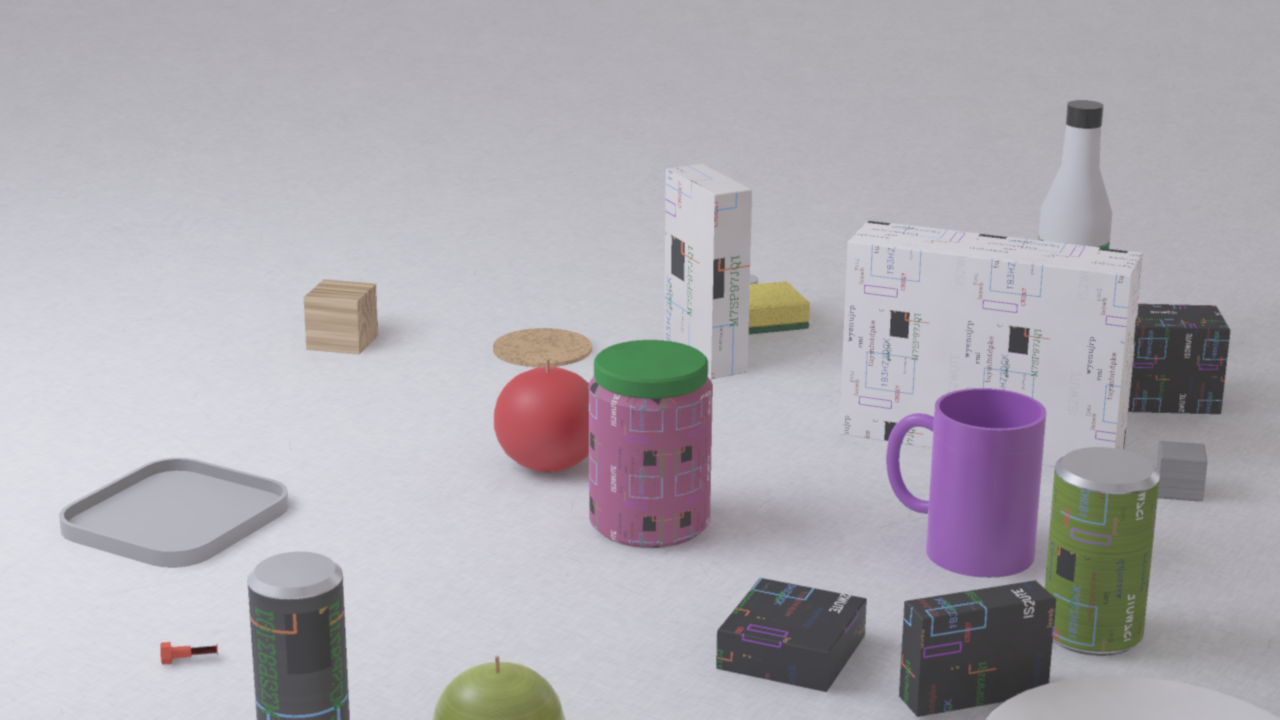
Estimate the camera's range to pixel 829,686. Around 1.35 m
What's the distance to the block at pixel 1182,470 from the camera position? Around 1.61 m
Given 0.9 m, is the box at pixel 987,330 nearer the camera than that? No
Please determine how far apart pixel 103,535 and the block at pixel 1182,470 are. Around 0.79 m
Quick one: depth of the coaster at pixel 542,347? Around 1.89 m
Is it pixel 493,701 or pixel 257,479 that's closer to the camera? Pixel 493,701
